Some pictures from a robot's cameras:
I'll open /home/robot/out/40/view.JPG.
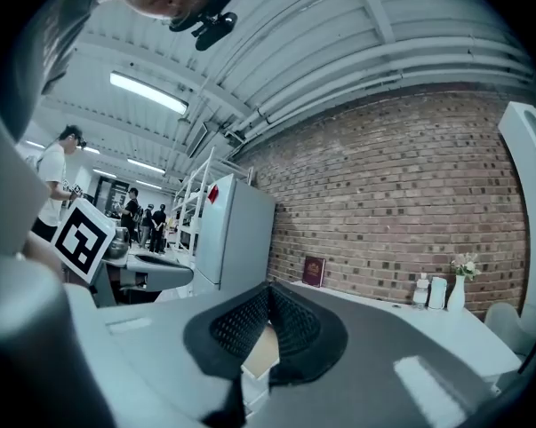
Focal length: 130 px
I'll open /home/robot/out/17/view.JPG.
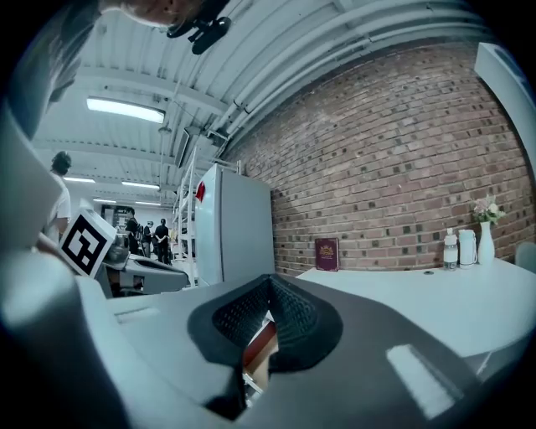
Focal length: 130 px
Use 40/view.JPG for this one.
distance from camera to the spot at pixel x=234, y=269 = 0.991 m
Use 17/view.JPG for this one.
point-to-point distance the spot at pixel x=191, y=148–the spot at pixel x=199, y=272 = 2.274 m
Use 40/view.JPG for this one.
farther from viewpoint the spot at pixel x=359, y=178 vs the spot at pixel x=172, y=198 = the spot at pixel x=172, y=198
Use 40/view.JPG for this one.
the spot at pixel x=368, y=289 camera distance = 0.680 m
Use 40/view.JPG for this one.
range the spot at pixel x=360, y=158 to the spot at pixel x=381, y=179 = 0.252 m
